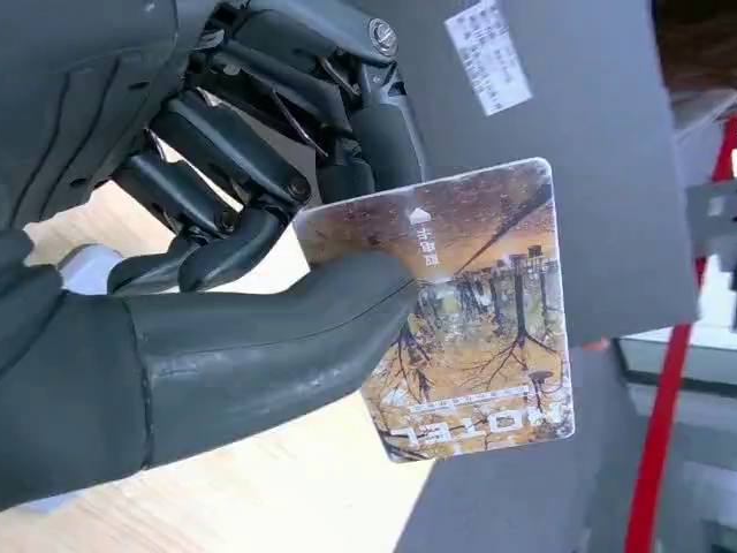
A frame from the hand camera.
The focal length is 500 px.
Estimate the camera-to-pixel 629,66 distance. 25.9 centimeters.
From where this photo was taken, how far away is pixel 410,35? 27.5 centimeters.
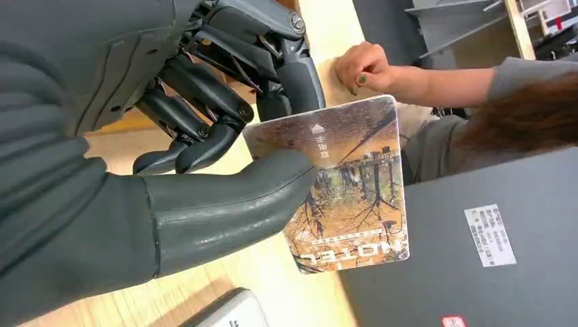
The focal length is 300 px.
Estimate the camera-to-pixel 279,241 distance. 33.8 centimeters.
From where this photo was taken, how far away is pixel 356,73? 44.9 centimeters.
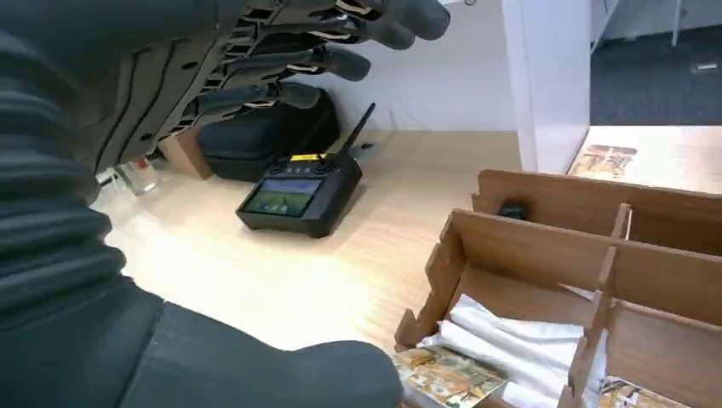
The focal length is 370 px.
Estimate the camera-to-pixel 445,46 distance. 56.7 centimeters.
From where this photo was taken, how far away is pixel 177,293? 48.7 centimeters.
